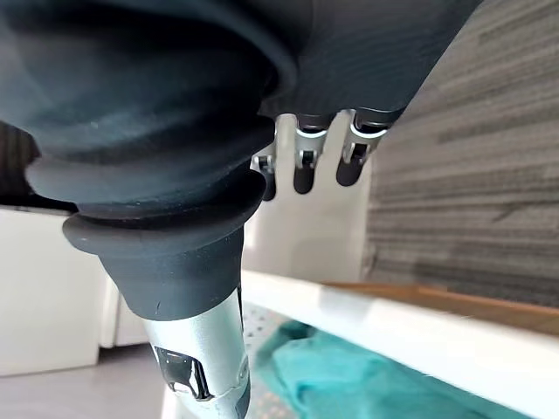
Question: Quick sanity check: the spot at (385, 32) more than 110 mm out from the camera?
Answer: Nope.

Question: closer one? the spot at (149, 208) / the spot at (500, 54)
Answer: Looks like the spot at (149, 208).

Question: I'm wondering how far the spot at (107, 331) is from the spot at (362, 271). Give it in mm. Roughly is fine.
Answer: approx 575 mm

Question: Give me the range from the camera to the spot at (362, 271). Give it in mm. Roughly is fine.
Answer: It's roughly 702 mm from the lens.

